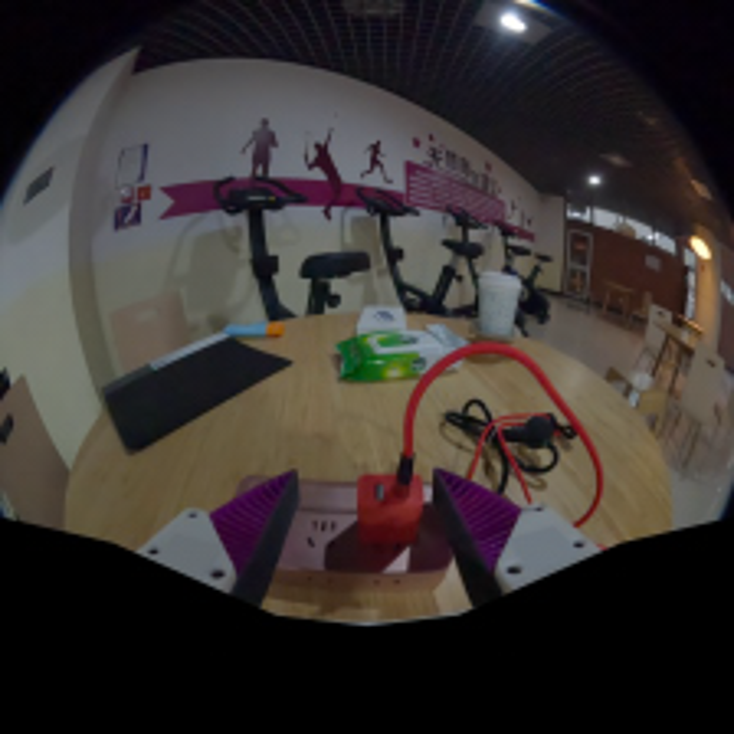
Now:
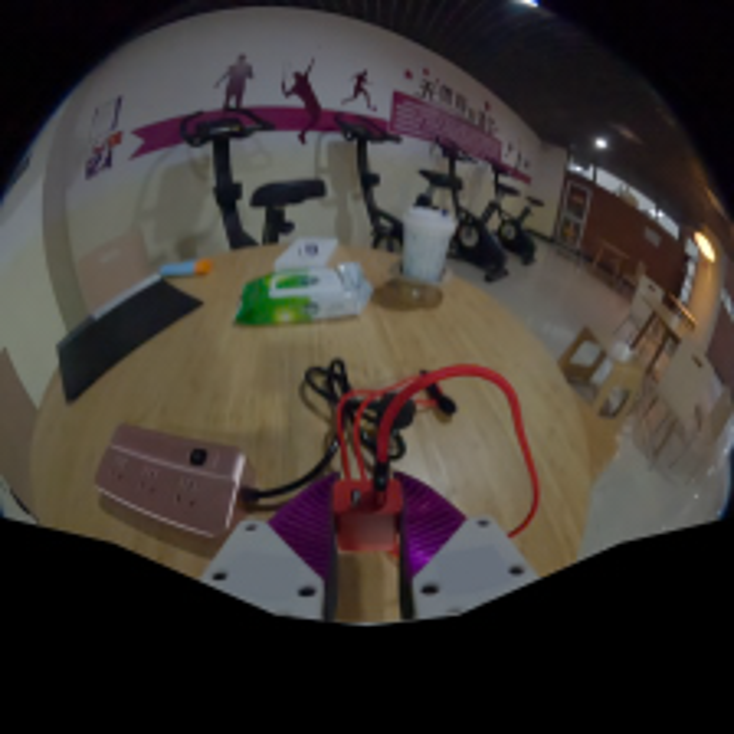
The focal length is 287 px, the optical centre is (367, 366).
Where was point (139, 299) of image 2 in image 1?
[209, 354]
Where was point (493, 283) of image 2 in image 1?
hidden
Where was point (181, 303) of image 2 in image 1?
[266, 360]
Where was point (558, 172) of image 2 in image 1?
[558, 222]
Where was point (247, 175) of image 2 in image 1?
[280, 249]
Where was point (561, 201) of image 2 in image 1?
[565, 252]
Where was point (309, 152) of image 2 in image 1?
[334, 228]
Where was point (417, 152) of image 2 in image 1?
[432, 223]
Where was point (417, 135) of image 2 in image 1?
[430, 206]
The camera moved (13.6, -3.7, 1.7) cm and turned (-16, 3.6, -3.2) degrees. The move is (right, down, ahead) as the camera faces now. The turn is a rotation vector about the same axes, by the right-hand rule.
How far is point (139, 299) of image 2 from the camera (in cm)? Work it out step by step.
Match in image 1: (209, 354)
Lens distortion: too large to triangulate
Estimated depth ~ 42.8 cm
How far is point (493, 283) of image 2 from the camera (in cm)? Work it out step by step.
Match in image 1: hidden, so can't triangulate
Estimated depth ~ 278.4 cm
